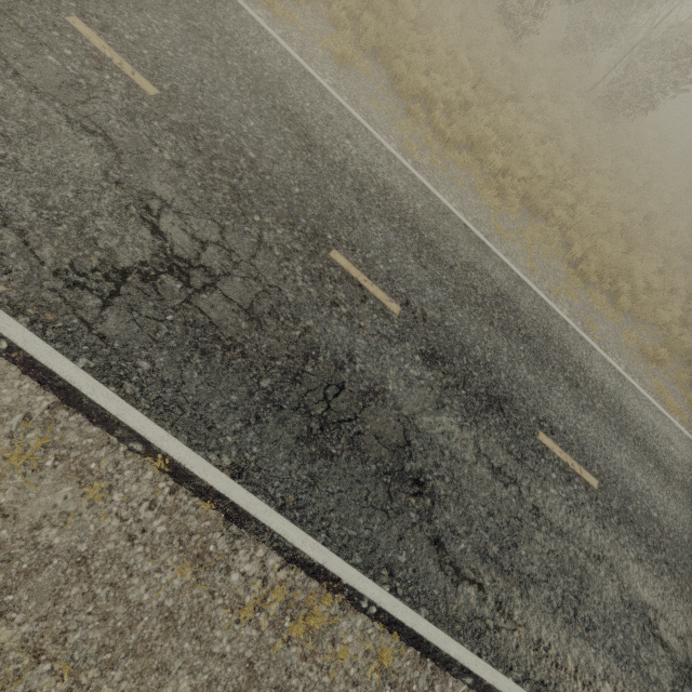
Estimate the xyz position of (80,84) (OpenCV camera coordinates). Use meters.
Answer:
(-3.61, -3.56, 4.71)

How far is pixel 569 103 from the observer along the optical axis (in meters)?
14.6

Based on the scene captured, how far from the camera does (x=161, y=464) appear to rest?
3.65 metres

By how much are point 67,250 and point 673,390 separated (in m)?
14.2

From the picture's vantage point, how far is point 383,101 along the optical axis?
851 centimetres

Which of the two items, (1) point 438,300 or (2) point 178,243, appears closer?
(2) point 178,243

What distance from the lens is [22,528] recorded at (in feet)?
10.5

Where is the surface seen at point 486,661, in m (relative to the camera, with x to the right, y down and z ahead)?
(1.84, 4.15, 4.55)

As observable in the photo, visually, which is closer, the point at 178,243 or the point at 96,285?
the point at 96,285

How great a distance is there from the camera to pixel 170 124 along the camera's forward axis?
5.12m

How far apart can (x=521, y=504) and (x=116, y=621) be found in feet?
18.2

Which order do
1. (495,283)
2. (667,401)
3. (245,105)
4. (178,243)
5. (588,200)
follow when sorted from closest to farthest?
(178,243) → (245,105) → (495,283) → (667,401) → (588,200)

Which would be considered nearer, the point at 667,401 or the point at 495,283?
the point at 495,283

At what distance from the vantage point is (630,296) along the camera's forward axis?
36.2ft

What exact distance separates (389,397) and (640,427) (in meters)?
6.99

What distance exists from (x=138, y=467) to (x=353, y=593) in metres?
2.87

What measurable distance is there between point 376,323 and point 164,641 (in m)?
4.51

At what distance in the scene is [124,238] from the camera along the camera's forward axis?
429 cm

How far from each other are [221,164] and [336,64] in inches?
202

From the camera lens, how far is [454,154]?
29.5 feet

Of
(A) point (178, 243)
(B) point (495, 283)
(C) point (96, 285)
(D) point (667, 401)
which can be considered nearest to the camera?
(C) point (96, 285)

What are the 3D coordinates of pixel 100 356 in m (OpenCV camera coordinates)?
(-2.70, 0.11, 3.79)

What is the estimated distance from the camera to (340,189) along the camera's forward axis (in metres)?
6.30
